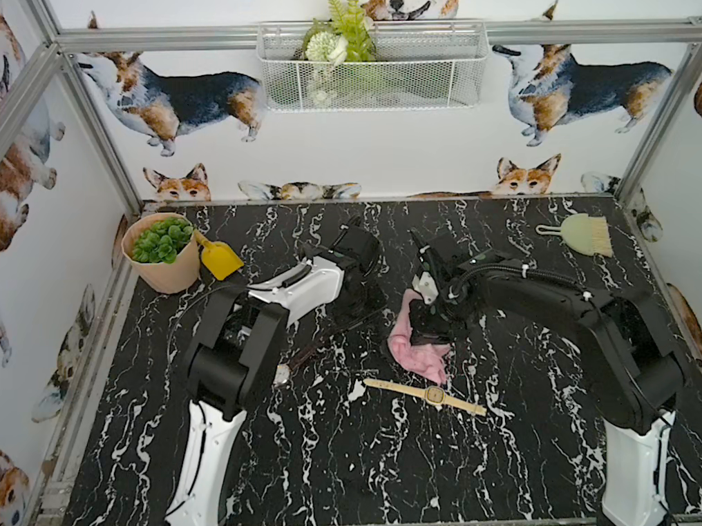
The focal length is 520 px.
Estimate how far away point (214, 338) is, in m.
0.592
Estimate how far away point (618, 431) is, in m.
0.551
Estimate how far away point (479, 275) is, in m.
0.704
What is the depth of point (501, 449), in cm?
86.7
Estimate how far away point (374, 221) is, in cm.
120.5
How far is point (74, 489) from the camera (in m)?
0.840
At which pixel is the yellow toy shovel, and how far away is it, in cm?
(222, 262), 111.8 cm
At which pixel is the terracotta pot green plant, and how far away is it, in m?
(164, 249), 0.966 m
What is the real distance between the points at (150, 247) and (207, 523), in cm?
52.7
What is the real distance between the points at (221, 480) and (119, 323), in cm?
54.5
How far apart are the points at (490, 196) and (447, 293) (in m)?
0.602
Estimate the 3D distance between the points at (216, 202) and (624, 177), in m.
0.990
